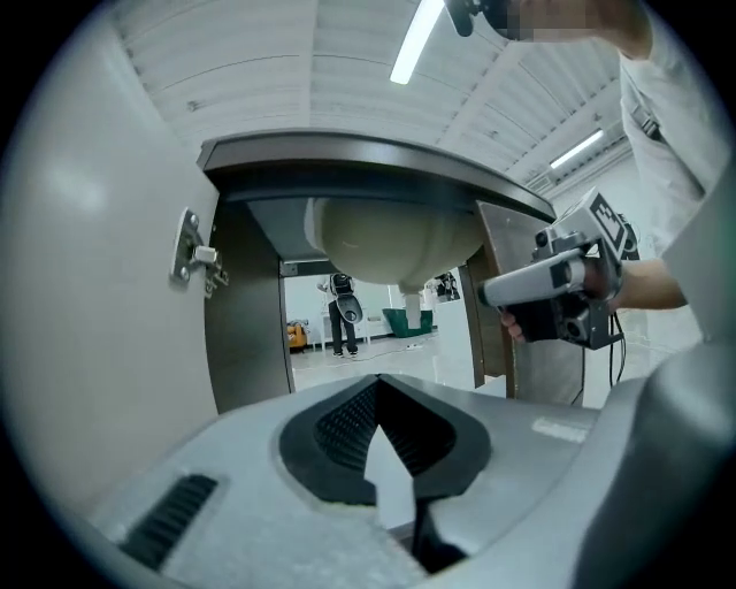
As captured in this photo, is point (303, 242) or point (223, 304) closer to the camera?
point (223, 304)

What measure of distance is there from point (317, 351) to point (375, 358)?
1459 mm

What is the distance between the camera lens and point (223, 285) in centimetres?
19.6

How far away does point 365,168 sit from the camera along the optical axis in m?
0.18

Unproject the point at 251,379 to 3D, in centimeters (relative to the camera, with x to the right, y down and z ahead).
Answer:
(-20.2, 14.4, 23.9)

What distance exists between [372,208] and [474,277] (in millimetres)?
604

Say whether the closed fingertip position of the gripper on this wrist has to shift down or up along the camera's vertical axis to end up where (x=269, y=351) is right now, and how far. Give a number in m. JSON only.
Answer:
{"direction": "down", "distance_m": 0.081}

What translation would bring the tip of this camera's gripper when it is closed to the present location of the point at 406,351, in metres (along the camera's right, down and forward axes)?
(0.495, 0.794, 2.322)

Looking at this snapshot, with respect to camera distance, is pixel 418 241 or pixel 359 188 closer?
pixel 359 188

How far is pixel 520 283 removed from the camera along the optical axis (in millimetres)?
117

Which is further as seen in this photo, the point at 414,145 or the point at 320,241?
the point at 320,241

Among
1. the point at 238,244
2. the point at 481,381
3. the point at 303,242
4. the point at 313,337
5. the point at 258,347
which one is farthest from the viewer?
the point at 313,337

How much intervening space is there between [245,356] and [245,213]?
256 mm

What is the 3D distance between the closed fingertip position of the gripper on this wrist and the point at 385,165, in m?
0.22

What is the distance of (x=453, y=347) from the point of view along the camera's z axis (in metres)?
1.71

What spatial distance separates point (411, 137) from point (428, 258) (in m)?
2.81

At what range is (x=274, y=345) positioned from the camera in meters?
0.40

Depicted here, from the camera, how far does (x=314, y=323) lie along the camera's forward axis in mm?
3964

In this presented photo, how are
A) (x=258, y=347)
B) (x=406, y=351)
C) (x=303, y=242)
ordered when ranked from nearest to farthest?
(x=258, y=347) → (x=303, y=242) → (x=406, y=351)

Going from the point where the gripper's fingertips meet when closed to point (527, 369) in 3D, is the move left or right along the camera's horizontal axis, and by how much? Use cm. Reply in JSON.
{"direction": "right", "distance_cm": 22.3}

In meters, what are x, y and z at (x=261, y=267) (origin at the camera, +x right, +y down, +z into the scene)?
(-0.254, -0.060, 0.359)

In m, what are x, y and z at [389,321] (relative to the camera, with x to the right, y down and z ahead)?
(0.399, 0.649, 3.944)

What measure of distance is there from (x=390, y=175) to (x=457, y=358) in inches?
74.83

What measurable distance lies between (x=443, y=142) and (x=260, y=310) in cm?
314.6

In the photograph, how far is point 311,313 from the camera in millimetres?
3986

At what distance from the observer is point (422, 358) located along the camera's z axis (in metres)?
1.95

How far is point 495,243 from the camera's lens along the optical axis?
22.1 centimetres
